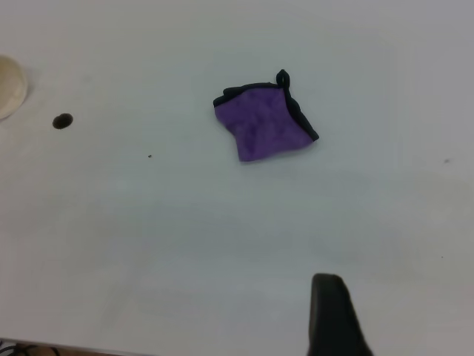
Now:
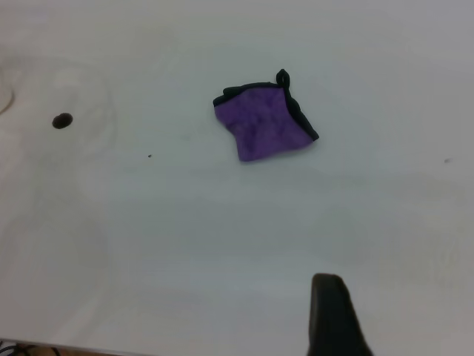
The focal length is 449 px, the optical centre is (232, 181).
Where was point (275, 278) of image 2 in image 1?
[275, 278]
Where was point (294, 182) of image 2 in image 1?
[294, 182]
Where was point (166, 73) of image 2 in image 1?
[166, 74]
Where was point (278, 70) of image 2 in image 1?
[278, 70]
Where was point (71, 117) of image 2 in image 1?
[71, 117]
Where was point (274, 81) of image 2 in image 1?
[274, 82]
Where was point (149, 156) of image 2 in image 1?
[149, 155]
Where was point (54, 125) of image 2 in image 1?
[54, 126]
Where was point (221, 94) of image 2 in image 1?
[221, 95]
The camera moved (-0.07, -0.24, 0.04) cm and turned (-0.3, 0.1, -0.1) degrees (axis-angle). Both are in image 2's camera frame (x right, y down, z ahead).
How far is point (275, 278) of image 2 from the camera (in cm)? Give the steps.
Same point in image 1: (275, 278)
Lens distortion: small
Corrected for the turn = (275, 278) rotated by (0.3, -0.1, 0.1) degrees = (274, 276)
Disparity in y = 276 - 278 = -2 px, too small to triangulate
Depth ≈ 48.8 cm
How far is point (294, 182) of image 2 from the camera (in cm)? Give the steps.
Same point in image 1: (294, 182)
Lens distortion: small
Corrected for the turn = (294, 182) rotated by (0.3, -0.1, 0.1) degrees = (293, 180)
Disparity in y = 180 - 182 = -2 px, too small to triangulate
Depth ≈ 55.1 cm
